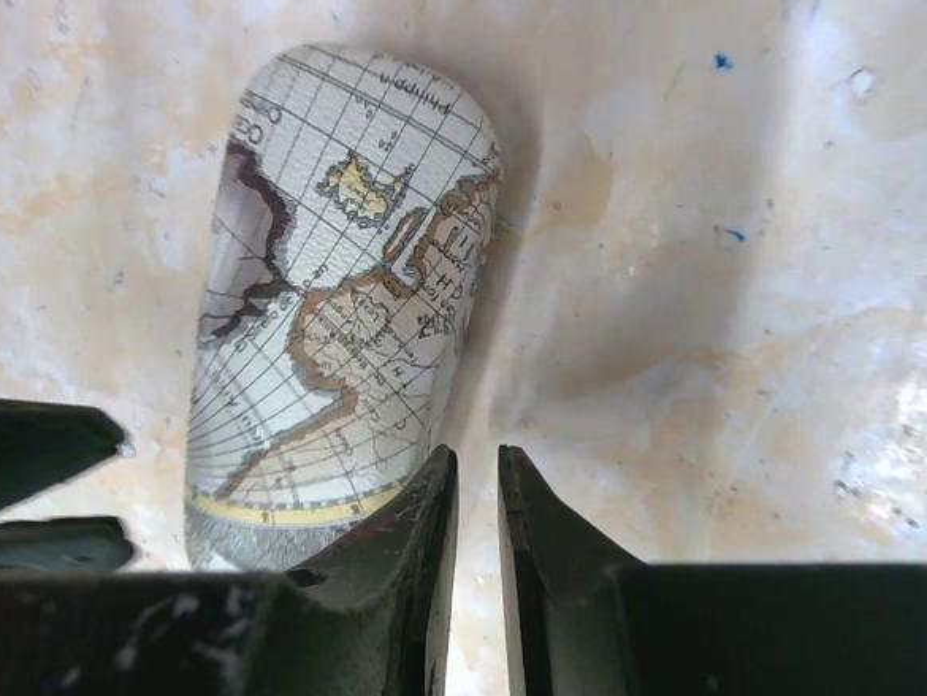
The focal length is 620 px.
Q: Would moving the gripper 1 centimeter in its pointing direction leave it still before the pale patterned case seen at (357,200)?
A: yes
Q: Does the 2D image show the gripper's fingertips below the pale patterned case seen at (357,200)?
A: yes
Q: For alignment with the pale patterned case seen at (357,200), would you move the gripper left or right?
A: left
